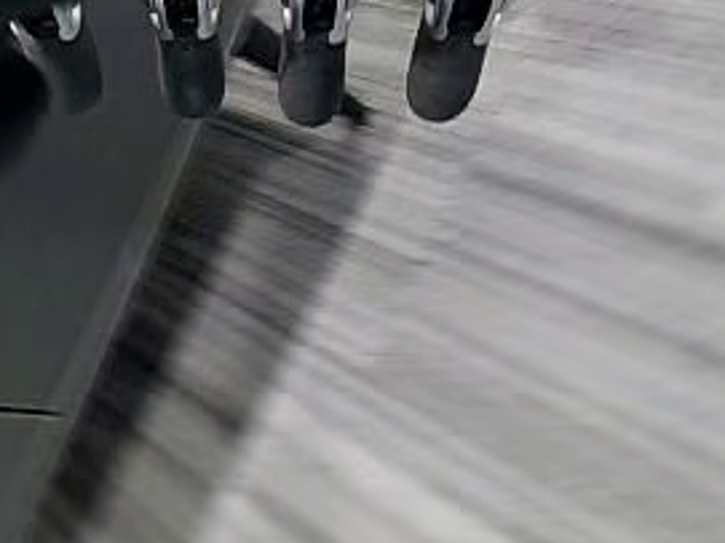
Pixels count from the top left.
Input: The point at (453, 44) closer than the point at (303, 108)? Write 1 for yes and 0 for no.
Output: 1
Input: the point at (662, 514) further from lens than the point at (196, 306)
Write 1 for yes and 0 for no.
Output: 0
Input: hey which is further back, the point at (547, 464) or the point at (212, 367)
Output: point at (212, 367)
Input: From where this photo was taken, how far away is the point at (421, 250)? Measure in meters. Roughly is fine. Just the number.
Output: 0.78
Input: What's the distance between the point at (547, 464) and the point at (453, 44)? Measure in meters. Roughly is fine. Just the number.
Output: 0.56
